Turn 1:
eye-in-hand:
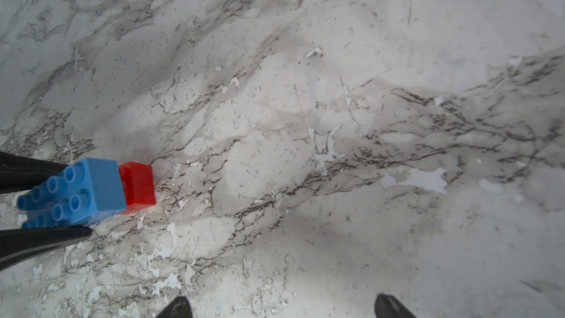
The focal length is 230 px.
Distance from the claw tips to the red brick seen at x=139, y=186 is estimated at 14 centimeters.
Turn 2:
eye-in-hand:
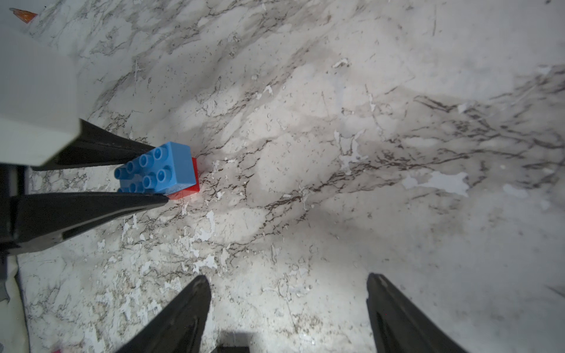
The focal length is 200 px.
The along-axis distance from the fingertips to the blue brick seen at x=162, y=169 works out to 7 centimeters.
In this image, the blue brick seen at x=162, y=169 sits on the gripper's left.
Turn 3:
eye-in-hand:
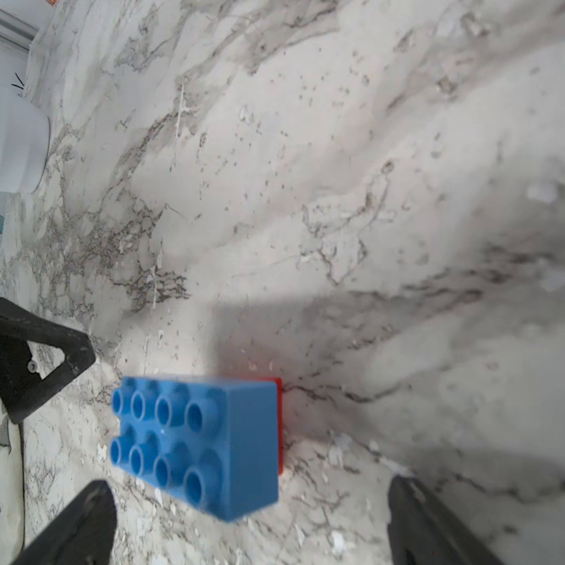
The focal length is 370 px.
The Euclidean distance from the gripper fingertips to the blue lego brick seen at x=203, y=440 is 2 centimeters.
